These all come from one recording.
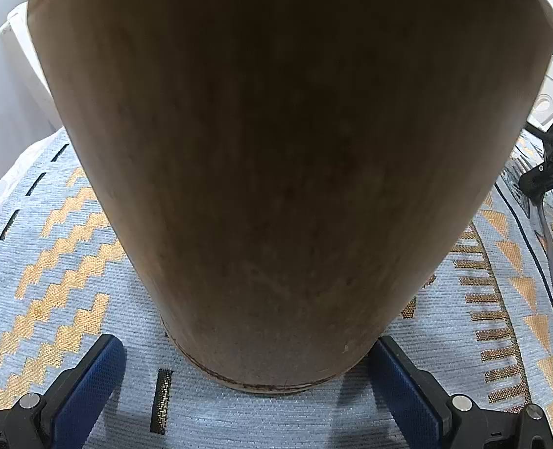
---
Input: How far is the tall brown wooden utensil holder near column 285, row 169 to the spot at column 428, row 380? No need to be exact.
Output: 0.08 meters or so.
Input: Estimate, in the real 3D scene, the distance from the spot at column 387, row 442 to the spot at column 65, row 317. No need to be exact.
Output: ~0.15 meters
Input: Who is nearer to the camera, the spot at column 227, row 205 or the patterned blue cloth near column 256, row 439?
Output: Going with the spot at column 227, row 205.
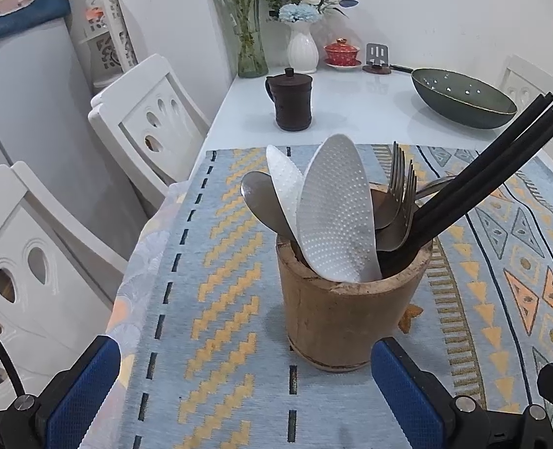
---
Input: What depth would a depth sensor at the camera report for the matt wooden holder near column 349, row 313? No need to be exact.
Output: Close to 0.16 meters.
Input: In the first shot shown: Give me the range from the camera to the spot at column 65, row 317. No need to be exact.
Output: Around 0.11 meters.
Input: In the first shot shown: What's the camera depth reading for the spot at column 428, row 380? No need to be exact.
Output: 0.08 meters or so.
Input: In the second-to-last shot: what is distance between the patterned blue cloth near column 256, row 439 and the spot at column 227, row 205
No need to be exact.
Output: It's about 0.09 meters.
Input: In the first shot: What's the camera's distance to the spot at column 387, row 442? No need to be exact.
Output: It's roughly 0.09 meters from the lens.
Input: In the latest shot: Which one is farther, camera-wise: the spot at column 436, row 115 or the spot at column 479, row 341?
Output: The spot at column 436, row 115 is farther.
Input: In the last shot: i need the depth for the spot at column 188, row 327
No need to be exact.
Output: Roughly 0.26 meters.
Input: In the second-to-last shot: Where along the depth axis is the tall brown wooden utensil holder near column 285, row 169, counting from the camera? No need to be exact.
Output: Its depth is about 0.04 meters.
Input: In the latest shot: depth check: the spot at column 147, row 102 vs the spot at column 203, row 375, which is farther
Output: Probably the spot at column 147, row 102.
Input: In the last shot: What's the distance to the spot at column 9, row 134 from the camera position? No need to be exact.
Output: It's about 0.57 meters away.
